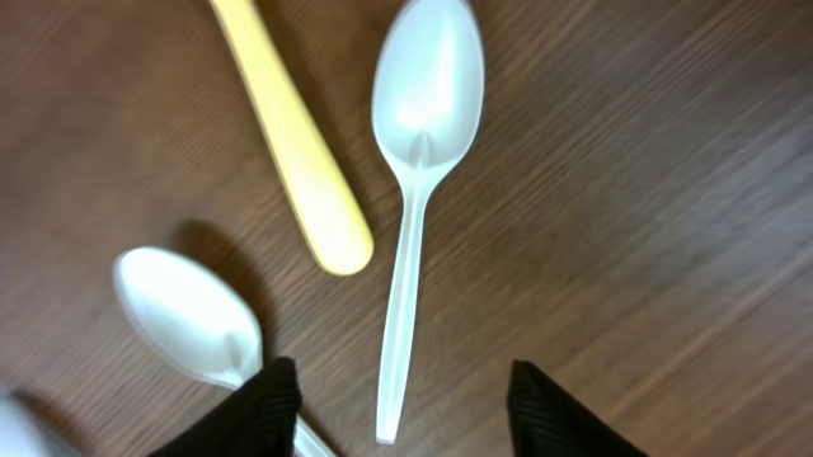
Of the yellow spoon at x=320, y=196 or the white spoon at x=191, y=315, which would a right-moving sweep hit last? the yellow spoon
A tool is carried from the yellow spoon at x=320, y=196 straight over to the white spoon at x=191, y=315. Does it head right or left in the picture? left
